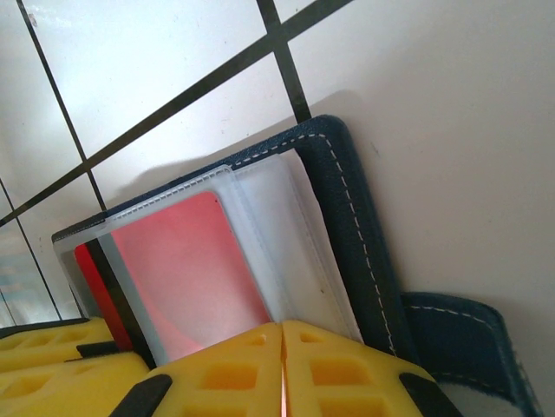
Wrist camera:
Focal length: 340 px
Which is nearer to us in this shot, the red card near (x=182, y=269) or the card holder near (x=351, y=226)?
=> The card holder
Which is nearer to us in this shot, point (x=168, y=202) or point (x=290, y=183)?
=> Point (x=290, y=183)
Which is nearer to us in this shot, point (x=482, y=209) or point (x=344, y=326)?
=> Point (x=482, y=209)
